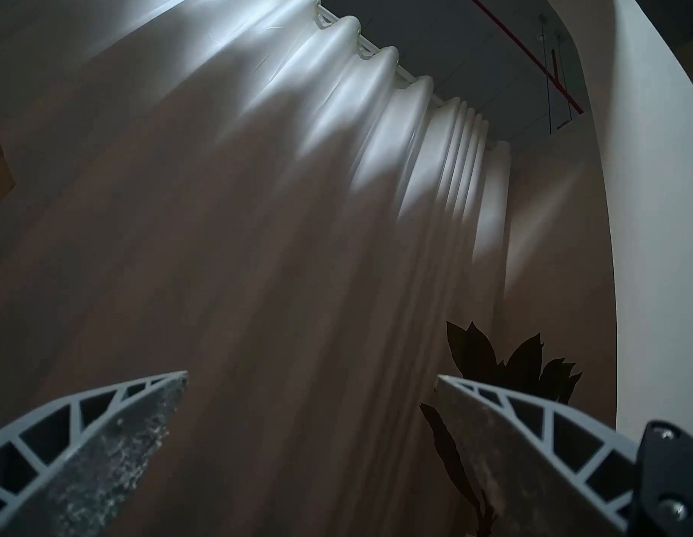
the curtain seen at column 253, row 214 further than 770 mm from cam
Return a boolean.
True
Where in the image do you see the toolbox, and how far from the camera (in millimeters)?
I don't see the toolbox anywhere in the frame.
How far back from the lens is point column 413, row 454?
Around 1003 mm
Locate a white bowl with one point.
I can't see the white bowl here.
